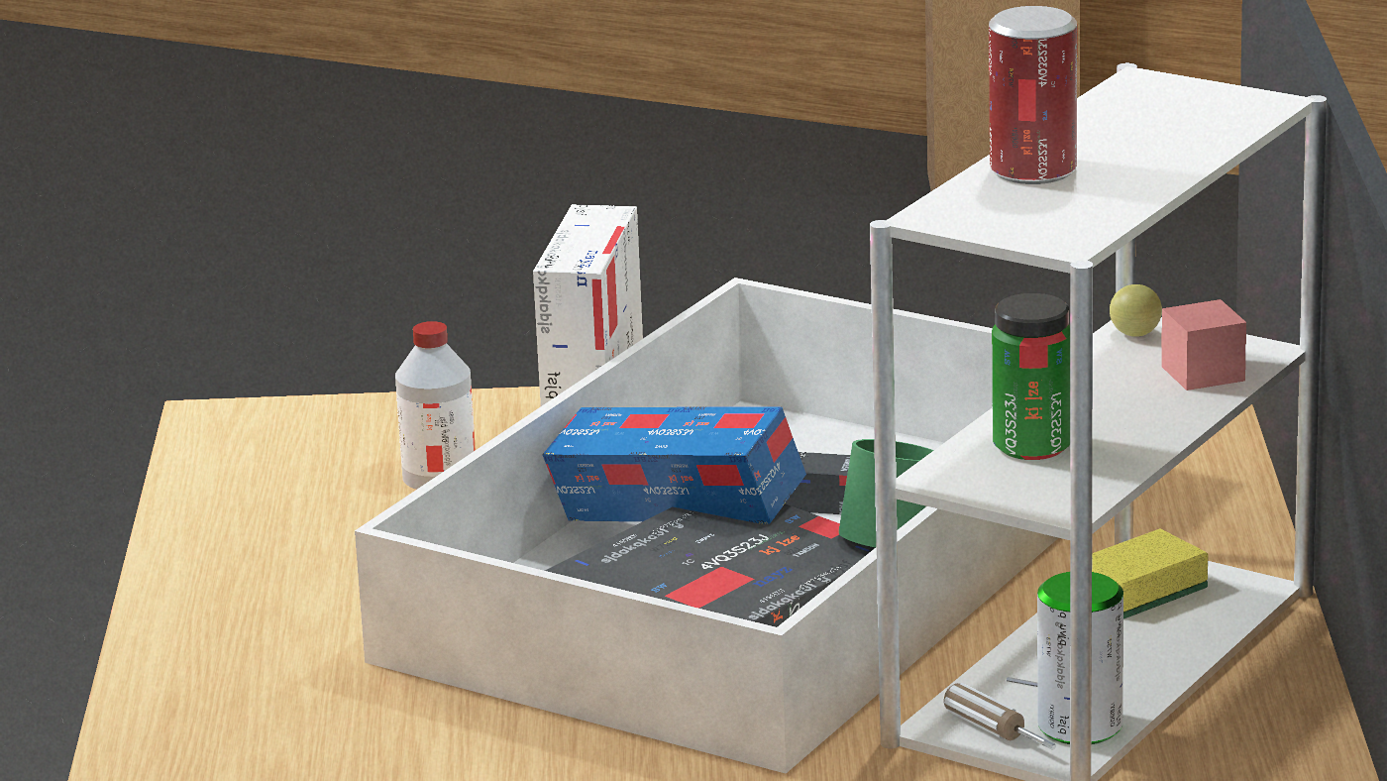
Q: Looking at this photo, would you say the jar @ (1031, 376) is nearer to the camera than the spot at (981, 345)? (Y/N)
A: Y
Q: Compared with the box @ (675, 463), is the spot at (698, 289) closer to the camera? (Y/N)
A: N
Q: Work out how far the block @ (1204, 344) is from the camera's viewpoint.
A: Looks like 3.27 metres.
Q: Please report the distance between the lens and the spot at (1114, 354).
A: The spot at (1114, 354) sits about 3.35 metres away.
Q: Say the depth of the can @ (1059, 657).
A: Its depth is about 3.16 metres.
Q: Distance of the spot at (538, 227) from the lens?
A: About 6.58 metres.
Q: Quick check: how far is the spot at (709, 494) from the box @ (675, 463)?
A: I'd say 0.04 metres.
